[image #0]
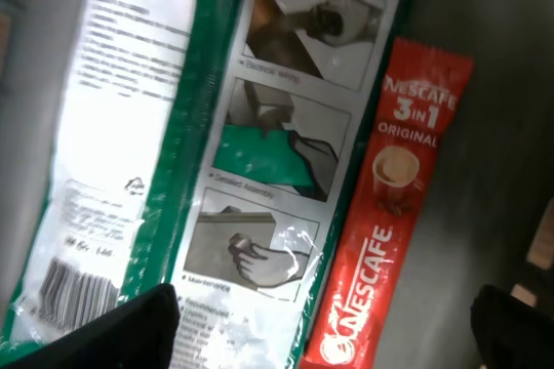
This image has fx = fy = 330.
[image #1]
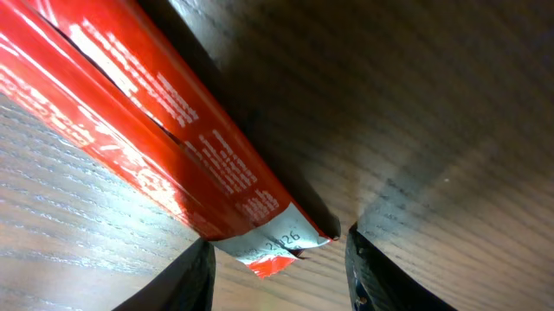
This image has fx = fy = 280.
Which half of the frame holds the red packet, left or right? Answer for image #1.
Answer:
left
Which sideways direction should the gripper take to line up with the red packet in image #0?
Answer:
right
